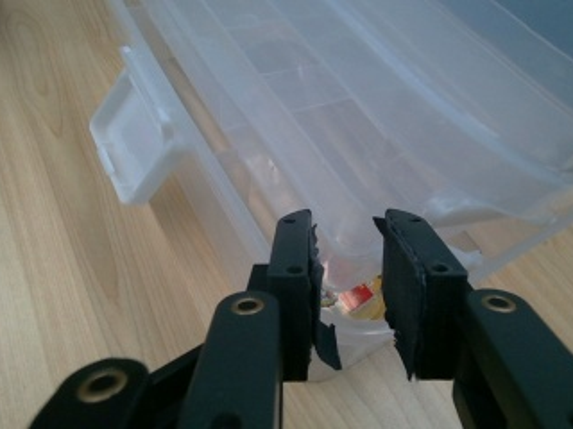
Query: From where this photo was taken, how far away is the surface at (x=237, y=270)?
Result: approximately 25.1 cm
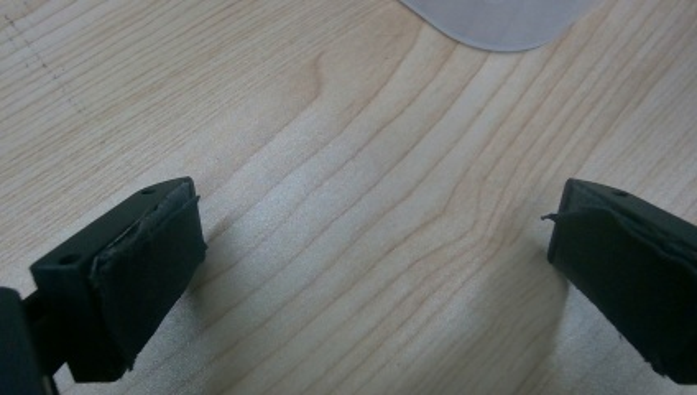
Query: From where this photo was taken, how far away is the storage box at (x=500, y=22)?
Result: approximately 12.8 cm
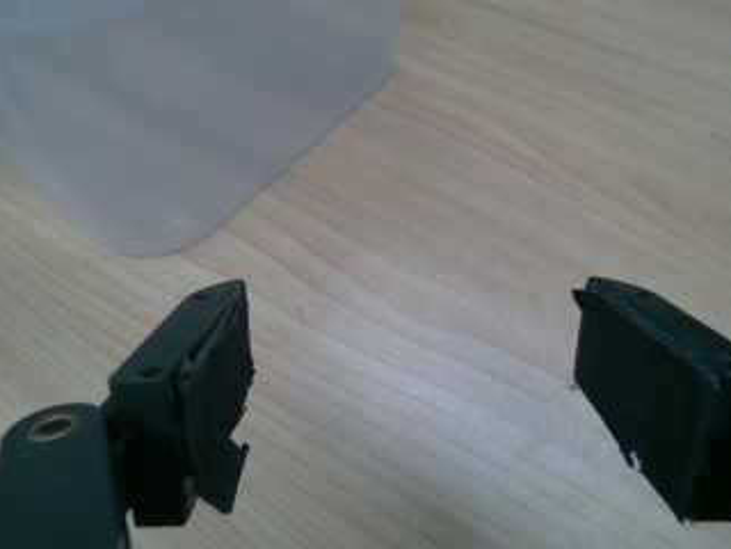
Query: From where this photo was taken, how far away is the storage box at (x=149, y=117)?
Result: approximately 14.5 cm
